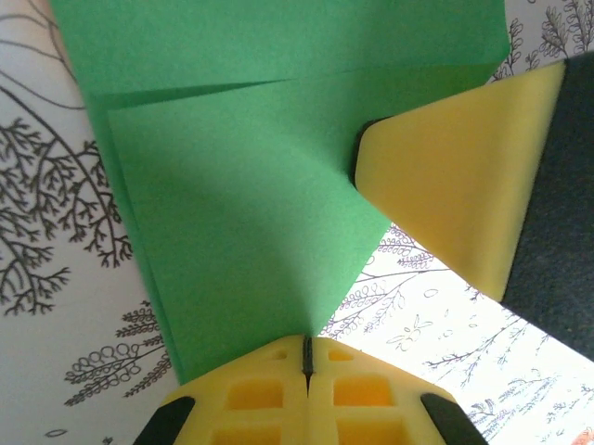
estimated depth of pixel (86, 241) = 62 mm
pixel (364, 425) depth from viewpoint = 58 mm
d(pixel (189, 286), pixel (324, 111)) = 46 mm
depth reading for pixel (415, 60) = 83 mm
pixel (129, 322) distance from pixel (86, 241) = 19 mm
pixel (129, 322) range from camera = 71 mm
